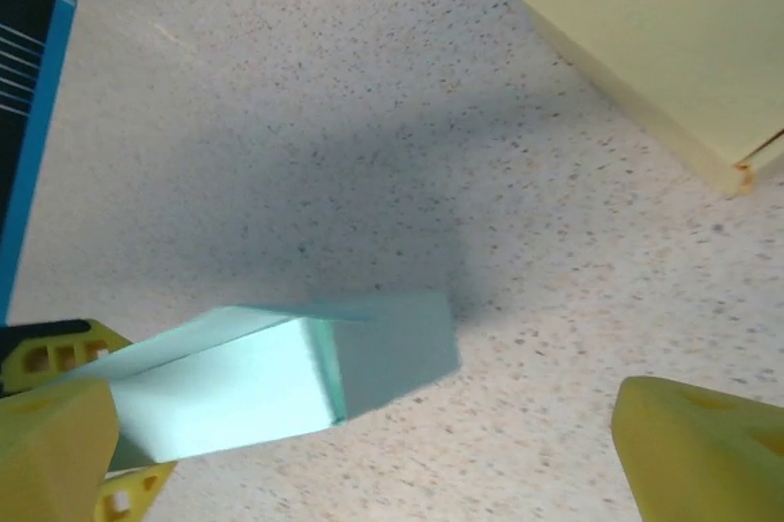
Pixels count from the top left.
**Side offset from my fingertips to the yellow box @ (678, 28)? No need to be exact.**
Right: 6 in.

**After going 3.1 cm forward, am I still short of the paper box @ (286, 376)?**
Yes.

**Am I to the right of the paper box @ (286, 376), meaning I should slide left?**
Yes.

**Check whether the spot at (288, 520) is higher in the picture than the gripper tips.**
No.

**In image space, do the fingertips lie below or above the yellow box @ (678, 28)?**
Below.

